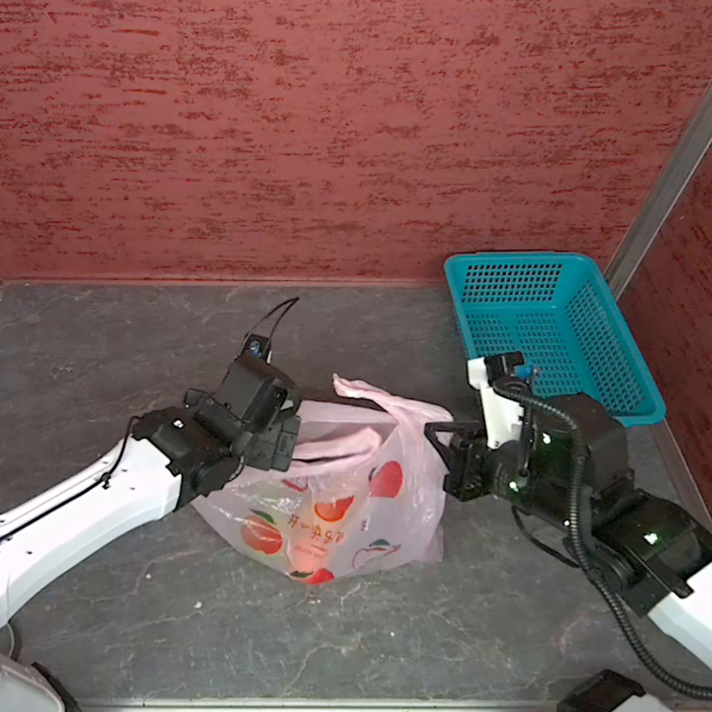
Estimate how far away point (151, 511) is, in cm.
55.4
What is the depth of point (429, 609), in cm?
86.4
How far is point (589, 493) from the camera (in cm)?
53.6
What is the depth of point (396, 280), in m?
1.270
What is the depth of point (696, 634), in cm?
49.7
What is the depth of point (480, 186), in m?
1.103
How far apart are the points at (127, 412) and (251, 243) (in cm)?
37.8
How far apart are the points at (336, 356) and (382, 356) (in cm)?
8.0
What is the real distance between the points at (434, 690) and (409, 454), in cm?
29.9
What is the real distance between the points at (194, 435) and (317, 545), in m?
0.311
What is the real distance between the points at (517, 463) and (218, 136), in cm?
67.4
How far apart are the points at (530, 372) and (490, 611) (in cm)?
40.6
